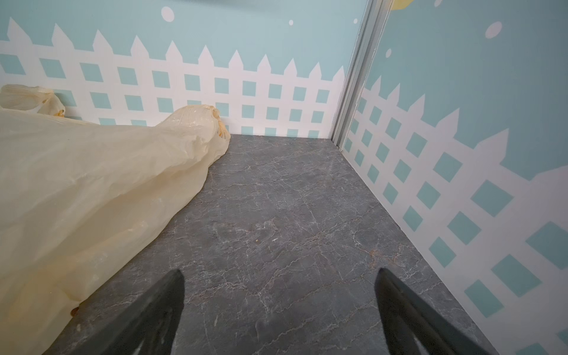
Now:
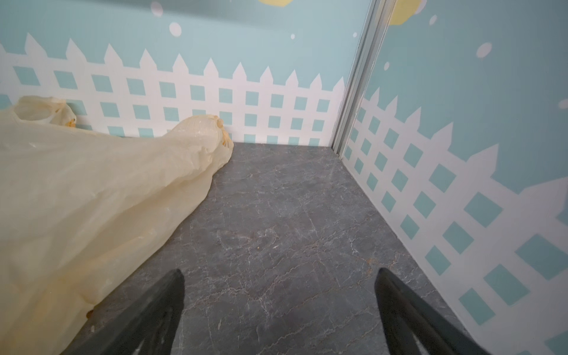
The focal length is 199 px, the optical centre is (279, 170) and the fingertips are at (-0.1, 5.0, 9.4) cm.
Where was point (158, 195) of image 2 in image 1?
[149, 186]
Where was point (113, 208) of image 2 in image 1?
[97, 196]
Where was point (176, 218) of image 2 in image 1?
[169, 210]
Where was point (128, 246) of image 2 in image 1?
[117, 239]
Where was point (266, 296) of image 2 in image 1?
[265, 291]
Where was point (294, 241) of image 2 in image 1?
[294, 233]
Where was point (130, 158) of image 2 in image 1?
[117, 144]
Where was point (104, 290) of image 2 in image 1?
[91, 286]
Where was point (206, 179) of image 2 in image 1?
[202, 170]
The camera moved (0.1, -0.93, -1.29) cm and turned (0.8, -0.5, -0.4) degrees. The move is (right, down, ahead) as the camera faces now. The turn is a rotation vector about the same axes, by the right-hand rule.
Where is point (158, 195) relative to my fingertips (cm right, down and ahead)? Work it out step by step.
Match in image 1: (149, 186)
Lens distortion: small
Without the rotation = (149, 186) rotated by (-0.8, 0.5, 0.4) degrees = (151, 188)
Shift in x = 151 - 158 = -7 px, too small to triangulate
Depth ≈ 21.8 cm
Right of the camera = (x - centre x) · depth / focal length = (158 - 279) · 21.8 / 199 = -13.3 cm
Down from the camera = (y - centre y) · depth / focal length = (195 - 170) · 21.8 / 199 = 2.7 cm
From the fingertips = (right, down, depth) - fingertips = (-13.3, 2.7, 21.8) - (-0.1, 5.0, 9.4) = (-13.2, -2.3, 12.4) cm
Between the fingers? no
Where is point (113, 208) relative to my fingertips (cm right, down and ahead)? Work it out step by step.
Match in image 1: (97, 196)
Lens distortion: small
Without the rotation = (97, 196) rotated by (-0.8, 0.5, 0.4) degrees = (100, 197)
Shift in x = 100 - 113 = -13 px
Pixels from centre = 100 - 279 = -179 px
Depth = (focal length · move right - pixels from centre · move ahead) / shift = (199 · 0.1 - (-179) · (-1.29)) / (-13) = (19.9 - 230.91) / (-13) = -211.01 / (-13) = 16.2 cm
Right of the camera ≈ -13.5 cm
Down from the camera ≈ 2.9 cm
From the fingertips = (right, down, depth) - fingertips = (-13.5, 2.9, 16.2) - (-0.1, 5.0, 9.4) = (-13.4, -2.1, 6.8) cm
Between the fingers? no
